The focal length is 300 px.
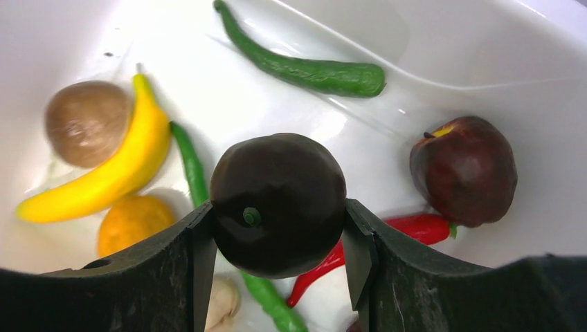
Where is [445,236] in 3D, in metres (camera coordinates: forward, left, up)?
(0.256, -0.128, -0.059)

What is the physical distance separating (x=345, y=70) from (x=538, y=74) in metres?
0.12

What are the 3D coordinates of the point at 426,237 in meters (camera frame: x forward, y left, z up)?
(0.251, -0.109, -0.058)

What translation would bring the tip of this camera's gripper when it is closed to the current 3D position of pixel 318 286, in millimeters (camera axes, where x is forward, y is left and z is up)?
(132, -28, -93)

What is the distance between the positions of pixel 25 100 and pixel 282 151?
0.819 ft

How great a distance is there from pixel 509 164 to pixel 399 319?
0.626ft

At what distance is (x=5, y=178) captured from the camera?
0.830 feet

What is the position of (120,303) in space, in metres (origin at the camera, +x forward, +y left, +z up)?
(0.060, 0.036, -0.027)

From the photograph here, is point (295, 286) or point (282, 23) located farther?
point (295, 286)

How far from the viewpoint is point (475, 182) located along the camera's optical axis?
207mm

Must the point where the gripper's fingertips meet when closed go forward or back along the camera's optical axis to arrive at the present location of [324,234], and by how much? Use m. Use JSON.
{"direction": "back", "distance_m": 0.036}

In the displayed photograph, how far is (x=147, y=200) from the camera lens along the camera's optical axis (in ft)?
0.81

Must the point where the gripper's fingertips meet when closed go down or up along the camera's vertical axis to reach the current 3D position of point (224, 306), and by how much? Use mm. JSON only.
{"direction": "down", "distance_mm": 95}

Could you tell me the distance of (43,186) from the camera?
0.27 m

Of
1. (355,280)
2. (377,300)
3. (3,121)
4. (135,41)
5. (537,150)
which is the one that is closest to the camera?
(377,300)

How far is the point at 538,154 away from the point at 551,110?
0.04 metres

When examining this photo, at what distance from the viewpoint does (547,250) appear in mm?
191

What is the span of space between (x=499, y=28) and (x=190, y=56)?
23.2 cm

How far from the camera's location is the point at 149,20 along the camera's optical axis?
26.5 centimetres

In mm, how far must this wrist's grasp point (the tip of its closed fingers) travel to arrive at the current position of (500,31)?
141

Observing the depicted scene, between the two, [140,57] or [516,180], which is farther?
[140,57]

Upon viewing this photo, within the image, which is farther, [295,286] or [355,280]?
[295,286]

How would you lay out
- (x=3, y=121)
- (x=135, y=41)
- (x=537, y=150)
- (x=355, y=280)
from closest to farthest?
1. (x=355, y=280)
2. (x=537, y=150)
3. (x=3, y=121)
4. (x=135, y=41)

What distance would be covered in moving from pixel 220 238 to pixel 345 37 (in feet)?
0.62

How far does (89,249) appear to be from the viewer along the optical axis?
0.28 m

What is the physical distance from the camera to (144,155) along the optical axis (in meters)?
0.24

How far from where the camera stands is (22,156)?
25.7 cm
